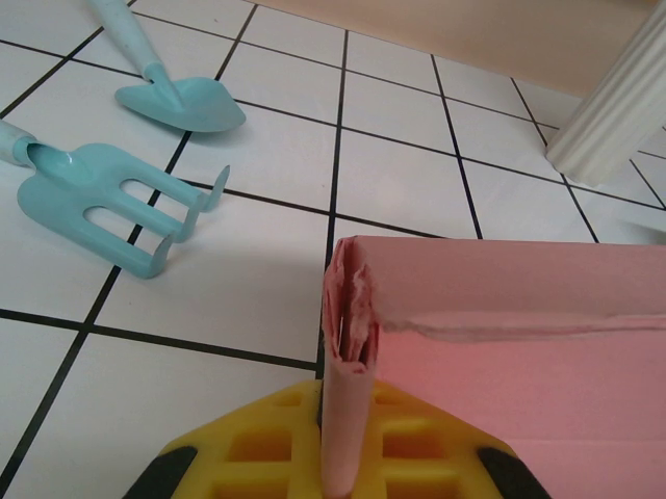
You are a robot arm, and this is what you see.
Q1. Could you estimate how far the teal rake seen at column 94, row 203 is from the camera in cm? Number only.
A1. 20.4

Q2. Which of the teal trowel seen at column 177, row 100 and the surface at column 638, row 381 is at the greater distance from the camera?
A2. teal trowel seen at column 177, row 100

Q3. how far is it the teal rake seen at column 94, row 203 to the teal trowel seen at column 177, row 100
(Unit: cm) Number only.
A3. 10.9

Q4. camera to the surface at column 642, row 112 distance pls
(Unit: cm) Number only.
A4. 30.0

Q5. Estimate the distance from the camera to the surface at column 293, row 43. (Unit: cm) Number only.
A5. 39.6

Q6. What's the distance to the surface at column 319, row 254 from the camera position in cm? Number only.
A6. 22.7

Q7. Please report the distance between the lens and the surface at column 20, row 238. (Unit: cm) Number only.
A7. 18.7

